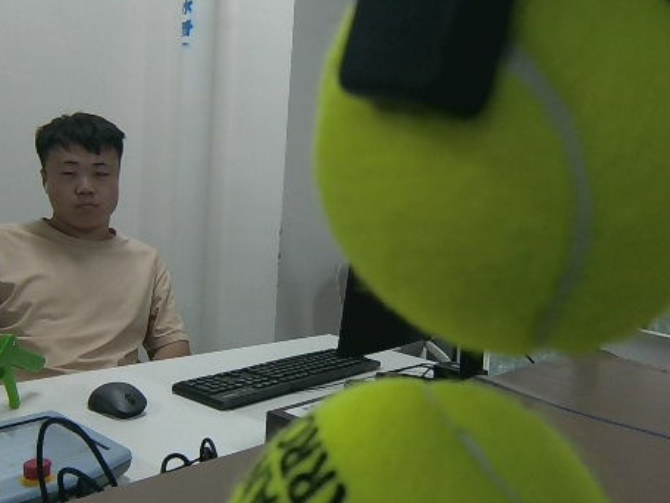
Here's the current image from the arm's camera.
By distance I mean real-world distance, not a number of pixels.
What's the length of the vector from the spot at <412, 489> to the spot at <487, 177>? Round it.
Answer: Approx. 0.05 m.
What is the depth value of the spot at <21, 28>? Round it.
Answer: Approx. 2.33 m.
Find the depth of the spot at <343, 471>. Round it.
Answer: Approx. 0.10 m.
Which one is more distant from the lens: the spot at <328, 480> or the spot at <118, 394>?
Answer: The spot at <118, 394>.
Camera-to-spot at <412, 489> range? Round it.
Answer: Approx. 0.10 m.
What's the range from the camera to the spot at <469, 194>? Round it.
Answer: Approx. 0.08 m.
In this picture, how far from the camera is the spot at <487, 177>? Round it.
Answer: Approx. 0.08 m.
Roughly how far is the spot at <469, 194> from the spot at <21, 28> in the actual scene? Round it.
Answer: Approx. 2.59 m.
